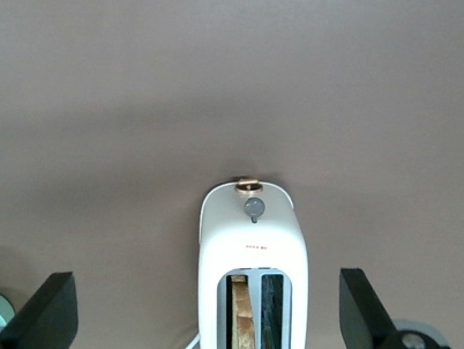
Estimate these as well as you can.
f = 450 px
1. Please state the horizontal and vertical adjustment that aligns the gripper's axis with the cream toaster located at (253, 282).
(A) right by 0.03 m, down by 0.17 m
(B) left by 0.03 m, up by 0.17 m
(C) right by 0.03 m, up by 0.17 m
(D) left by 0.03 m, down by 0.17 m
(A) right by 0.03 m, down by 0.17 m
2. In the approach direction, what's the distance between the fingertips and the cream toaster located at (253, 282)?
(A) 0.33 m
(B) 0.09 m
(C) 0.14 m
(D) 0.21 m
(A) 0.33 m
